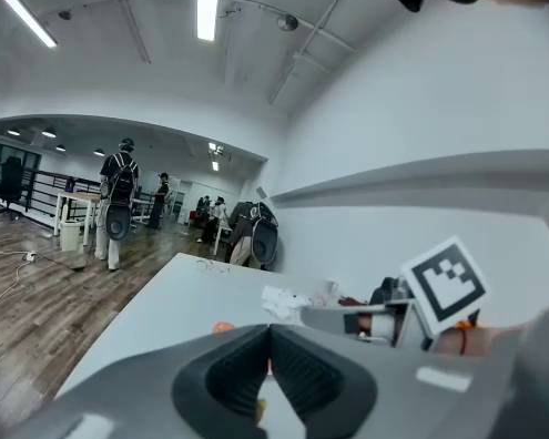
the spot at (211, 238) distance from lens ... 3.8 meters
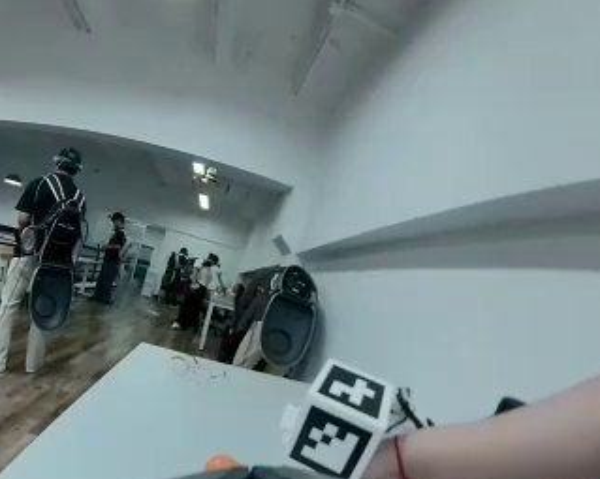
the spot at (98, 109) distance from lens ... 2.2 meters
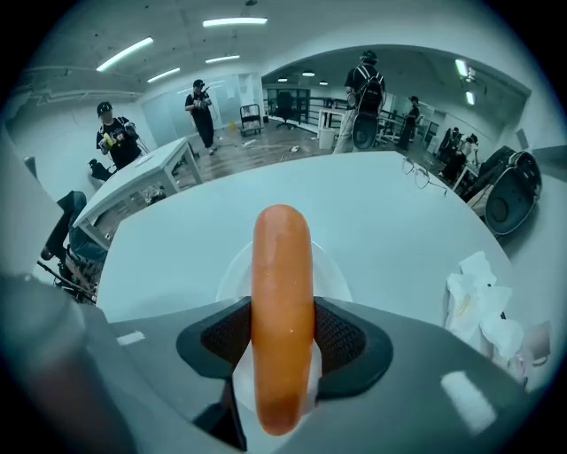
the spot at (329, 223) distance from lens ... 0.2 meters
